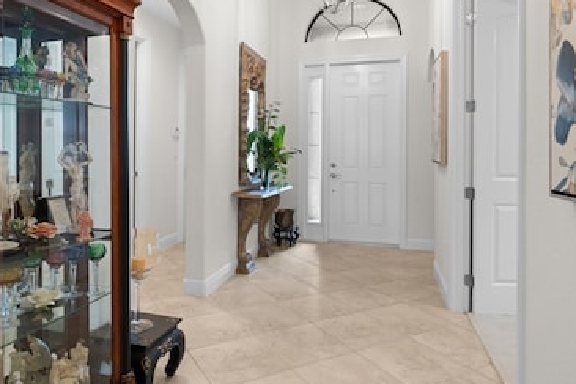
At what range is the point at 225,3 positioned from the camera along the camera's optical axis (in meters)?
4.03

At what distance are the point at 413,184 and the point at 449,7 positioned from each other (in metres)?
2.48

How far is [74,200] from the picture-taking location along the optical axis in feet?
5.92

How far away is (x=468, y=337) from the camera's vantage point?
10.4 ft

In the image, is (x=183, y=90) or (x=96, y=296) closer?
(x=96, y=296)

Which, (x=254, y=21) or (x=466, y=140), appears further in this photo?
(x=254, y=21)

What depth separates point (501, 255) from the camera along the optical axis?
11.6 feet

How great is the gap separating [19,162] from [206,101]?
2.29 meters

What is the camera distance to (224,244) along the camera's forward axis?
4.21m

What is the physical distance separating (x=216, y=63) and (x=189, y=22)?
446 millimetres

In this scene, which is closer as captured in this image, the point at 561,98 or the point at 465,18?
the point at 561,98

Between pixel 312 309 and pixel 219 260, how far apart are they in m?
0.96

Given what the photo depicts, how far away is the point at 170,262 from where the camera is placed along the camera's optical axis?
5.02 meters

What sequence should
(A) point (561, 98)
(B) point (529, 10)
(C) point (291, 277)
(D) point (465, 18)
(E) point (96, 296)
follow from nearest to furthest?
1. (A) point (561, 98)
2. (B) point (529, 10)
3. (E) point (96, 296)
4. (D) point (465, 18)
5. (C) point (291, 277)

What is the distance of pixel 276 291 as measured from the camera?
4.00 meters

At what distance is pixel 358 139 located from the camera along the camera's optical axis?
5.85 meters

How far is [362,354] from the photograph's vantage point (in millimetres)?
2872

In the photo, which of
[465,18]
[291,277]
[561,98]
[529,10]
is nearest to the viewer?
[561,98]

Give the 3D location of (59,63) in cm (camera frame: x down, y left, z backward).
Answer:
(-48, 86, -171)

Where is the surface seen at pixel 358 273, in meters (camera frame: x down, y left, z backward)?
(0.75, -0.65, -4.63)

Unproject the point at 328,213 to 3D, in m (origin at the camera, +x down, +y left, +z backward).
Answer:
(0.25, -0.48, -6.00)

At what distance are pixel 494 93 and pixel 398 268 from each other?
80.8 inches

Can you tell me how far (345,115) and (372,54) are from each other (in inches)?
31.3
